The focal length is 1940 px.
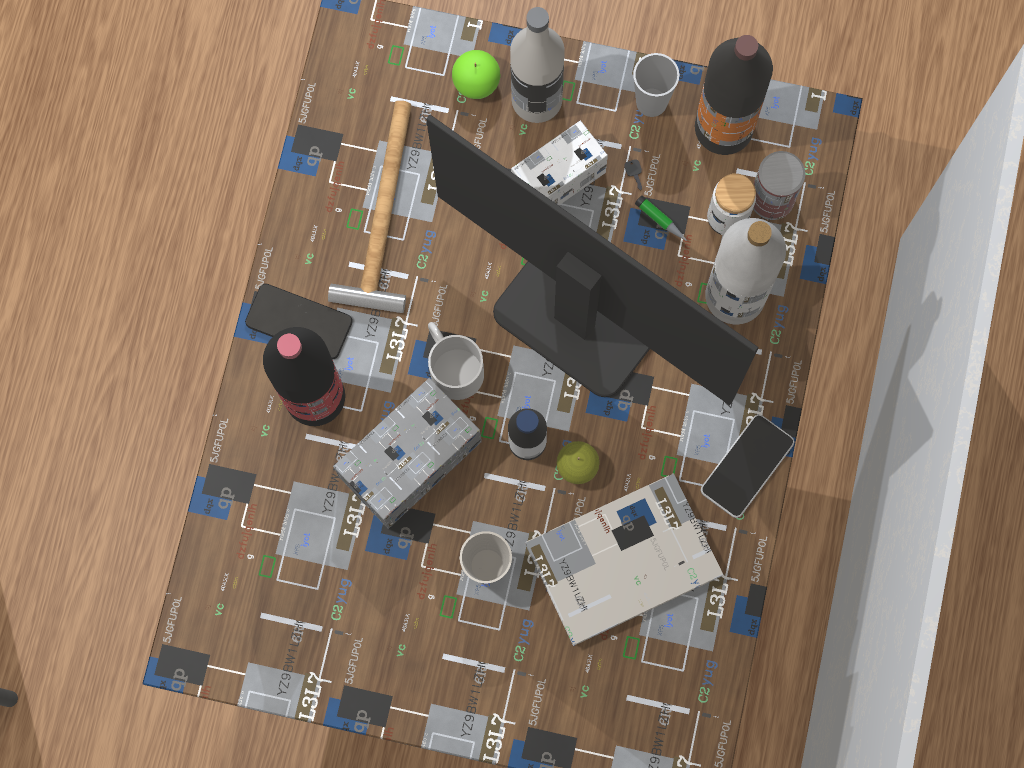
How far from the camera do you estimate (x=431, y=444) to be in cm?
269.5

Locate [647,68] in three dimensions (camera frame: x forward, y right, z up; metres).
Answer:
(2.831, 0.197, 0.460)

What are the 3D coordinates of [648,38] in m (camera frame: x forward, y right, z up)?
(3.587, 0.252, 0.638)

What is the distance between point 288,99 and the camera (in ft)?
11.706

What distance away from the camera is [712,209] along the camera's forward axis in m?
2.786

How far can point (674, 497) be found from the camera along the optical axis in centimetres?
274.3

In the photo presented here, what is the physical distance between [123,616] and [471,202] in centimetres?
113.2

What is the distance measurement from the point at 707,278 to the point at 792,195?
0.591 ft

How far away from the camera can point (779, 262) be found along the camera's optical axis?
2589 mm

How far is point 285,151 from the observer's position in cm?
288.5

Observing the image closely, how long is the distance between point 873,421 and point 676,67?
2.747ft

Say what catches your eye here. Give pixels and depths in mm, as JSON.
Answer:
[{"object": "bottle", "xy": [527, 434], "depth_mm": 2655}, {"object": "hammer", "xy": [380, 226], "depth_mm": 2831}]

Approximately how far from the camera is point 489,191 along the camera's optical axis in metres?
2.561

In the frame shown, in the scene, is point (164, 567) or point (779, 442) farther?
point (164, 567)

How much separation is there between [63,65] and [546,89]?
1.214 m

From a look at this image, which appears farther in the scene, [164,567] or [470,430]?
[164,567]

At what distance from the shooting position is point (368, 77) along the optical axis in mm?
2909
